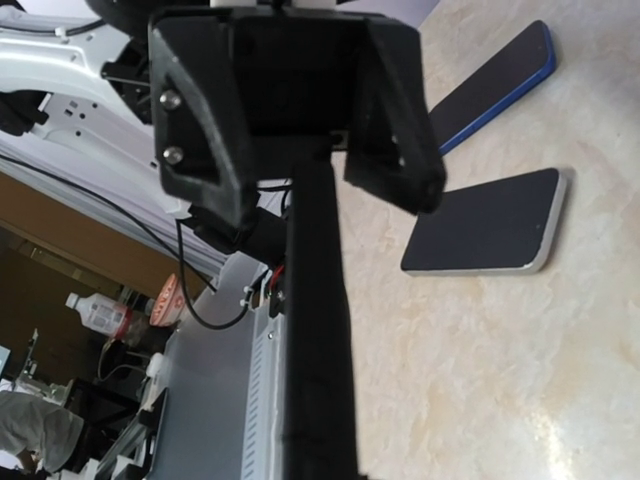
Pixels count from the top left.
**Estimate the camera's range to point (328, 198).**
Somewhere near 4.7 inches.

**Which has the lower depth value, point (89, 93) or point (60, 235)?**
That's point (89, 93).

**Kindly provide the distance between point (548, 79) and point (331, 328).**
Somewhere around 13.7 inches.

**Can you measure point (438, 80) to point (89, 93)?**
approx 13.9 inches

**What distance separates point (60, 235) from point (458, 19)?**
approx 60.1 inches

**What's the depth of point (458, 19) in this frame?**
It's 21.6 inches away.

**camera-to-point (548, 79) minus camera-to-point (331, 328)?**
My estimate is 10.6 inches.

